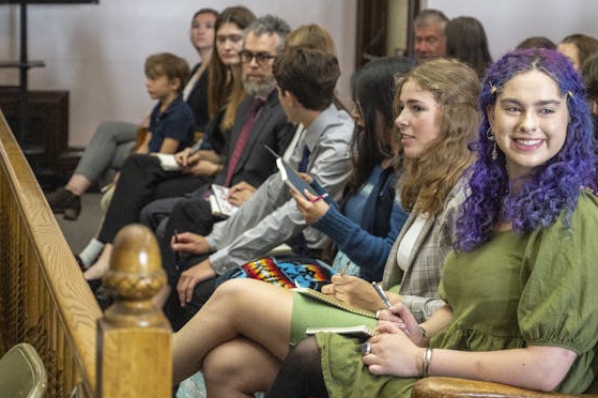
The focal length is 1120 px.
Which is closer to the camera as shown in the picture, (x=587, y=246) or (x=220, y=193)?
(x=587, y=246)

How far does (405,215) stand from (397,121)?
34 centimetres

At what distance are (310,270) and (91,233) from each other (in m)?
2.96

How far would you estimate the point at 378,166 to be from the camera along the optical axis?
129 inches

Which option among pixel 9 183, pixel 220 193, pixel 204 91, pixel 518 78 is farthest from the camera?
pixel 204 91

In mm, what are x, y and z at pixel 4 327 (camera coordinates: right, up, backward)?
(-1010, -442, -3860)

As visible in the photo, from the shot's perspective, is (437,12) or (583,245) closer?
(583,245)

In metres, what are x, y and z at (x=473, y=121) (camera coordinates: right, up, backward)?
(0.43, 0.19, -2.80)

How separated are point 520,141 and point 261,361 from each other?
892 mm

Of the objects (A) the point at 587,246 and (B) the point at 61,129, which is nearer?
(A) the point at 587,246

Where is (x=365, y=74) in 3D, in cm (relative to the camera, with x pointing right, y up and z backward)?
(19, 36, -324)

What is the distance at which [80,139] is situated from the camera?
741 centimetres

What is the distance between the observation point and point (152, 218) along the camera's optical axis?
4616 mm

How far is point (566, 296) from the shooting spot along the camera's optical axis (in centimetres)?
198

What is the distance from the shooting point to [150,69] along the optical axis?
5526 millimetres

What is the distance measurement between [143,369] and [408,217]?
5.52 feet

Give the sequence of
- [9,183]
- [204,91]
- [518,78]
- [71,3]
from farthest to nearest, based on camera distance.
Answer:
[71,3] → [204,91] → [9,183] → [518,78]

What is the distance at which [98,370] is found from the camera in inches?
52.9

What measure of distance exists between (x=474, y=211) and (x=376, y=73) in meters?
1.10

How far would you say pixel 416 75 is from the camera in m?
2.81

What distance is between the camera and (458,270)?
2.24m

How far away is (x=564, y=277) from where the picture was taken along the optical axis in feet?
6.52

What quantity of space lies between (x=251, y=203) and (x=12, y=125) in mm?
3758
